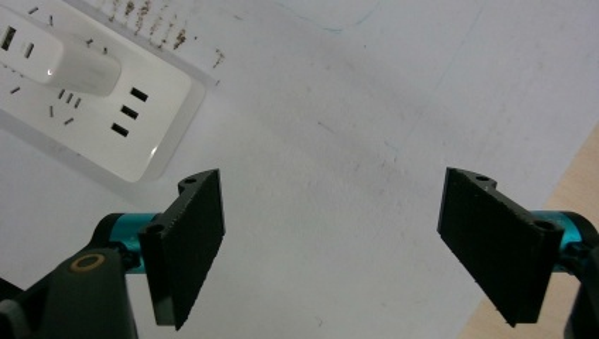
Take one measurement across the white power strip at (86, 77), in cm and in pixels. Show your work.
Actual size ≈ 8.3 cm
Edges: (53, 137), (113, 31)
Apparent size = sqrt((113 - 53)^2 + (137 - 31)^2) = 122 px
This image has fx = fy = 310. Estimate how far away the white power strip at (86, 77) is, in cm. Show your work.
Distance = focal length * actual size / apparent size = 310 * 8.3 / 122 = 21.1 cm
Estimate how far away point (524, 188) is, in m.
0.235
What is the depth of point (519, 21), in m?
0.226
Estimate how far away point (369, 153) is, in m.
0.235
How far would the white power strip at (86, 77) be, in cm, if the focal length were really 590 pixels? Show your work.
Distance = focal length * actual size / apparent size = 590 * 8.3 / 122 = 40.1 cm
